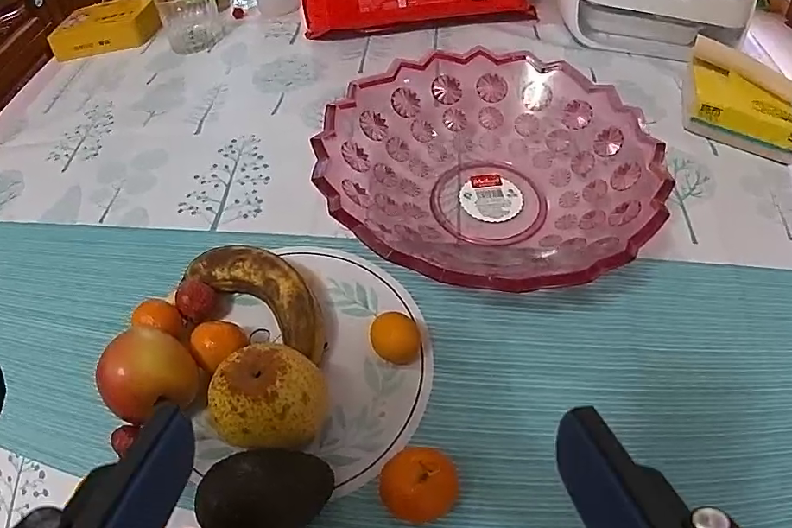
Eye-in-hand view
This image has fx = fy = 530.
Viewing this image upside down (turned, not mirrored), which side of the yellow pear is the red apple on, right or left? right
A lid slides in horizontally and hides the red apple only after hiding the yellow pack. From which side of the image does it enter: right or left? right
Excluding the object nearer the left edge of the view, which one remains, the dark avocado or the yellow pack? the yellow pack
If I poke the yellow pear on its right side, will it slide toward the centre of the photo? no
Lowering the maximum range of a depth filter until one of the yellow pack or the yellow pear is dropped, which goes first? the yellow pack
